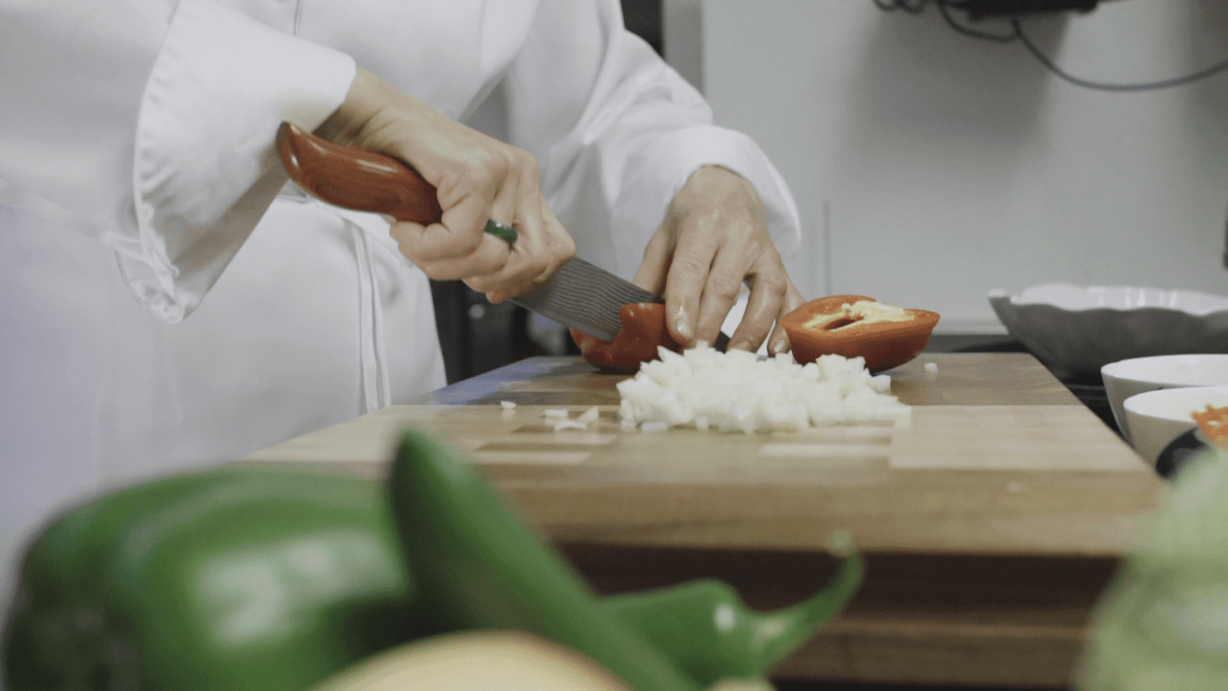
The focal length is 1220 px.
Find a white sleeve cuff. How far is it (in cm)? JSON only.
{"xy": [673, 175], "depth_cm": 81.9}
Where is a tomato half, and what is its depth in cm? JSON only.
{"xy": [859, 331], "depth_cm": 66.9}
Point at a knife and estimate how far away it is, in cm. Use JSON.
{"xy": [421, 203], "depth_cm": 58.7}
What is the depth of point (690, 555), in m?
0.398
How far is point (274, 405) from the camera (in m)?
0.721
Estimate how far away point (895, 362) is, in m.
0.691
